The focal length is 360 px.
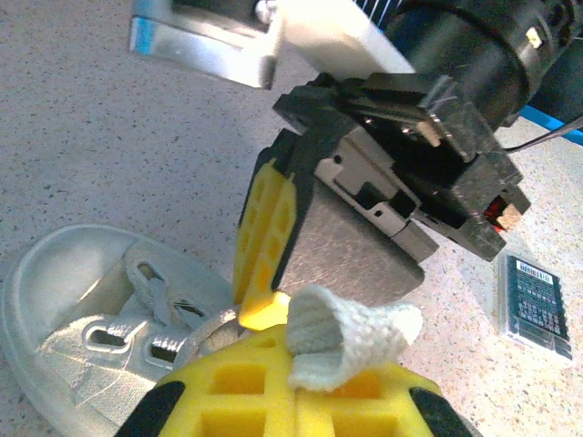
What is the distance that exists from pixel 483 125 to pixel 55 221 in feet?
0.855

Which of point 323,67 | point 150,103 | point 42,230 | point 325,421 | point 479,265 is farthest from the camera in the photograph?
point 150,103

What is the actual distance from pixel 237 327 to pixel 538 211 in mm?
389

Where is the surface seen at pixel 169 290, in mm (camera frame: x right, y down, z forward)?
(-60, 36, 173)

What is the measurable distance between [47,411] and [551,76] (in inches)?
28.12

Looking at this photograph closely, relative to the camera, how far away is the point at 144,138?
30.9 cm

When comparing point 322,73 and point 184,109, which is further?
point 184,109

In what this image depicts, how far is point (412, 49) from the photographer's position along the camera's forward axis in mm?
117

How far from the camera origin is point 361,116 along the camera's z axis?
0.112 meters

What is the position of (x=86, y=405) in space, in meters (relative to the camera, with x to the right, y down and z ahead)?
(-0.087, 0.080, 0.149)

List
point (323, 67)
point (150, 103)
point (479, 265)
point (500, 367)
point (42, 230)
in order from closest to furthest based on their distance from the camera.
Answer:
point (323, 67)
point (42, 230)
point (500, 367)
point (479, 265)
point (150, 103)

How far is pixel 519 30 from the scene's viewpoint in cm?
10.9

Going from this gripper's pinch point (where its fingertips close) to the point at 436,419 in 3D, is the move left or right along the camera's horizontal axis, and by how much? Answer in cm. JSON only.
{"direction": "right", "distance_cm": 2.1}

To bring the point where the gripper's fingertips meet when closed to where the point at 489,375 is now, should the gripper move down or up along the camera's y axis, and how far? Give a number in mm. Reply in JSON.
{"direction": "down", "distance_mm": 78}

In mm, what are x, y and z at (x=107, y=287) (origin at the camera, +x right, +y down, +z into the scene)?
(-89, 34, 172)

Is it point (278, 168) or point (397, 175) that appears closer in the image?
point (397, 175)

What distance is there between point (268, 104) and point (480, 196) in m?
0.323

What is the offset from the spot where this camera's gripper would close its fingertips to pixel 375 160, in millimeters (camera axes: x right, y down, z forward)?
(25, -52, 18)

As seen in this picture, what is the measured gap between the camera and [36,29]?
36.7 centimetres

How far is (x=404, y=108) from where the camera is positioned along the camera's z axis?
3.62 inches

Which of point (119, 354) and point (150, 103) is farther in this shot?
point (150, 103)

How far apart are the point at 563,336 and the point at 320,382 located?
1.009ft

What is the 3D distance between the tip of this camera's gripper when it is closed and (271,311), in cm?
2.8

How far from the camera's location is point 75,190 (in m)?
0.259

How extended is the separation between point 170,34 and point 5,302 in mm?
152

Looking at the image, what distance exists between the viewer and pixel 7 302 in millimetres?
161

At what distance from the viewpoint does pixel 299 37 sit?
4.19 inches
